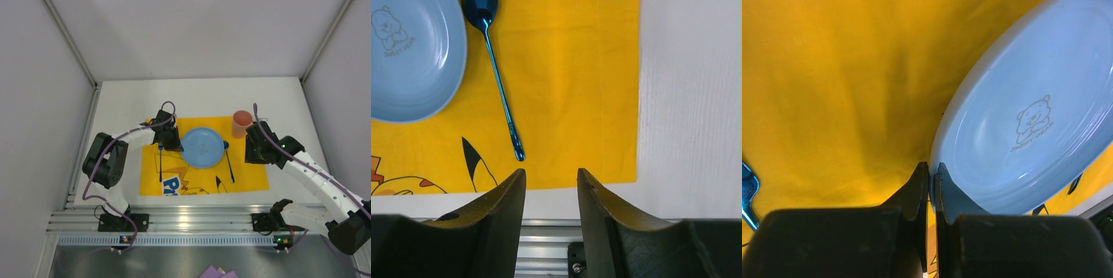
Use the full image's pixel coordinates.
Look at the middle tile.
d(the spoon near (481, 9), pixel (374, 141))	8.8 in.
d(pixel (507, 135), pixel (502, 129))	0.3 in.
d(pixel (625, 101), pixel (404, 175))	12.2 in.
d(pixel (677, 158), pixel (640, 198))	2.8 in.
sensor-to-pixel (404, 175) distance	12.3 in.
